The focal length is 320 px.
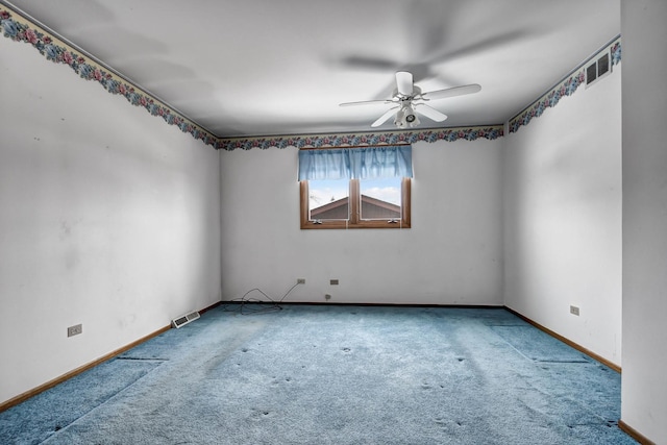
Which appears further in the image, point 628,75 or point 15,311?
point 15,311

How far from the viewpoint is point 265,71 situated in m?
2.93

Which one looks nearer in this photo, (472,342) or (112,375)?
(112,375)

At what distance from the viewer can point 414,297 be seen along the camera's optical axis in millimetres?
4691

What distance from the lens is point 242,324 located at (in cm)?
389

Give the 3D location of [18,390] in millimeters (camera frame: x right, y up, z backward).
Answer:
(-2059, -1096, -2098)

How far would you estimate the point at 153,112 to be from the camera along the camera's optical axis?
352 centimetres

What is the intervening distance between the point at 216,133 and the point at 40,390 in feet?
12.1

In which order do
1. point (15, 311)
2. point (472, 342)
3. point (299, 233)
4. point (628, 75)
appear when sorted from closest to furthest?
point (628, 75), point (15, 311), point (472, 342), point (299, 233)

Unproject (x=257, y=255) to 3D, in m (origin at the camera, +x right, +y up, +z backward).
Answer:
(-1.17, -0.52, -4.98)

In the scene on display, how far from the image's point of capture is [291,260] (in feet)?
16.1

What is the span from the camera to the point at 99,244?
277cm

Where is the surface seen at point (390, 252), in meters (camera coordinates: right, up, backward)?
(0.84, -0.45, -4.75)

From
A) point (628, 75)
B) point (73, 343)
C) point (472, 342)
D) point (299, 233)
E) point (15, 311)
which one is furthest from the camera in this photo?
point (299, 233)

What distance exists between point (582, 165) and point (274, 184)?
12.4 ft

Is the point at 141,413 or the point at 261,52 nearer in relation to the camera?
the point at 141,413

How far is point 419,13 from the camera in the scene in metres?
2.13

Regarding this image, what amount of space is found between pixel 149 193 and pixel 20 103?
1.38m

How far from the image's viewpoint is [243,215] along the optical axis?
501cm

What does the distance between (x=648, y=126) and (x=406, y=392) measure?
2.07m

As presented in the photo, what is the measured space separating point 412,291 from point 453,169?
6.14ft

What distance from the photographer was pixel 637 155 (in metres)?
1.71

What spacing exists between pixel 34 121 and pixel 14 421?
1937 mm
